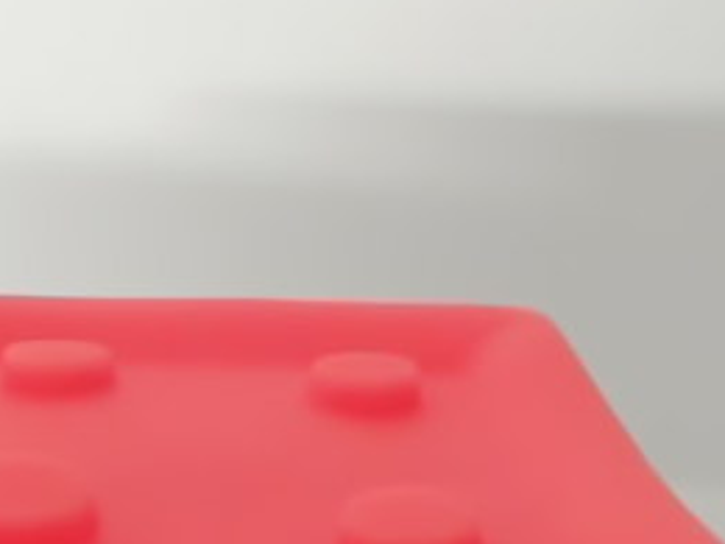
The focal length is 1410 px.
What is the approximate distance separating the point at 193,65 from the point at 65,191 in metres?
0.03

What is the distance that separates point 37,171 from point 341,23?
49 mm

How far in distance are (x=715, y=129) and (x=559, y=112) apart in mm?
23

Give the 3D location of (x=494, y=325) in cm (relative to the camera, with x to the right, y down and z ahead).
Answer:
(1.0, 0.4, 10.7)

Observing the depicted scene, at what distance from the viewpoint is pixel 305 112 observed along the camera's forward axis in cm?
20.6

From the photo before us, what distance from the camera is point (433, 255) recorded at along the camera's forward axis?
213 millimetres

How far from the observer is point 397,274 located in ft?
0.70

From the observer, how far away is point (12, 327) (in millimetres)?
100

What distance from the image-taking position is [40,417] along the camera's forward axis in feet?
0.28

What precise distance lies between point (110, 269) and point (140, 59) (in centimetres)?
3.1

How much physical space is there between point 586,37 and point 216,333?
121mm

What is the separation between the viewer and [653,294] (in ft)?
0.71

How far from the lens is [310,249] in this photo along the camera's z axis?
8.31 inches

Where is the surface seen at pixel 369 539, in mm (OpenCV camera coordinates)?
(0, 13, 71)

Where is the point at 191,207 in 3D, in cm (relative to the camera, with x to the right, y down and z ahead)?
(-2.5, -1.0, 20.8)

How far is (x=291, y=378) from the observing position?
0.10 m

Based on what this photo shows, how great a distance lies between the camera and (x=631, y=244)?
0.21m
